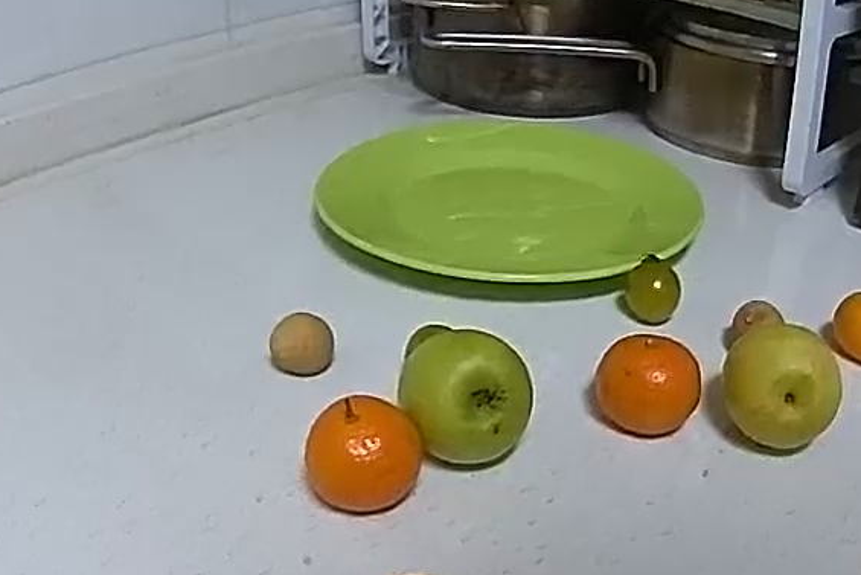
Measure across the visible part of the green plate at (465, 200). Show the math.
True span ≈ 22.0 cm
Edge pixels: (316, 189), (702, 214)
Span in the image = √((702 − 316)² + (214 − 189)²) = 387 px
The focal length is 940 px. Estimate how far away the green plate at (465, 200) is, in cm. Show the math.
Depth = focal length × true span ÷ span in the image = 940 × 22.0 ÷ 387 = 53.4 cm
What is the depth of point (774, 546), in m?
0.311
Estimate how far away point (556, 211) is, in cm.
53.2
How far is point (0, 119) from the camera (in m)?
0.608
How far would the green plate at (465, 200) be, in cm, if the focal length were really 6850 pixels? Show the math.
Depth = focal length × true span ÷ span in the image = 6850 × 22.0 ÷ 387 = 389.4 cm
